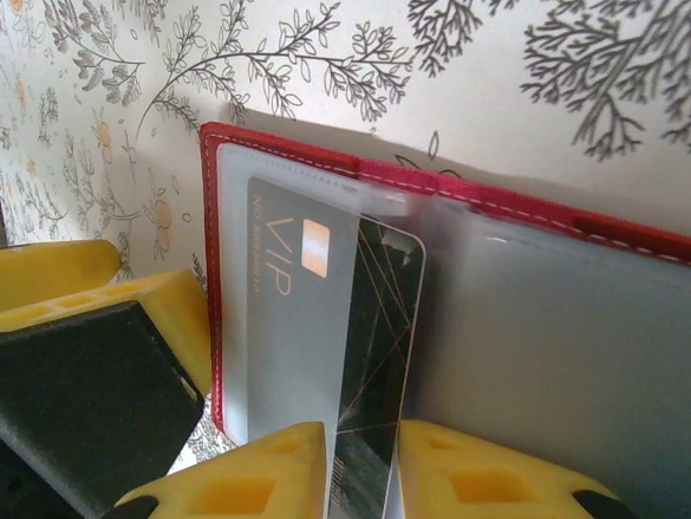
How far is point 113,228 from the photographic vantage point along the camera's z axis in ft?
0.71

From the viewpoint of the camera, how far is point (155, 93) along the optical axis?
0.16 metres

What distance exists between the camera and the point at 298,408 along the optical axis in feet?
0.40

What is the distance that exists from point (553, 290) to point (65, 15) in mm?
237

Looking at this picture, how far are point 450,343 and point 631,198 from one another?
3.8cm

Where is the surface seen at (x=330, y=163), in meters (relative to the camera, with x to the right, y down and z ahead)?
(-0.003, -0.021, 0.100)

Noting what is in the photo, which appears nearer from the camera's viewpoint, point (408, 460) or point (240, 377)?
point (408, 460)

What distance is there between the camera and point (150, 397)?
0.11m

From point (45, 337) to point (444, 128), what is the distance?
0.09m

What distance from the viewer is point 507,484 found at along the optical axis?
6.9cm

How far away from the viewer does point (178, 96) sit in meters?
0.15

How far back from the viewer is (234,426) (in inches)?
6.02

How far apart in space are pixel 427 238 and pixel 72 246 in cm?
17.9

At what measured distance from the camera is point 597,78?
0.208 feet

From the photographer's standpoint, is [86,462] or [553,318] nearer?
[553,318]

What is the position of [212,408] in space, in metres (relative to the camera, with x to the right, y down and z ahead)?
(-0.046, 0.052, 0.160)

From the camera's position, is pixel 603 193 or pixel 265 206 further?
pixel 265 206

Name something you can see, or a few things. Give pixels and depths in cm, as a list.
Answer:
- dark credit card (330, 325): 10.5 cm
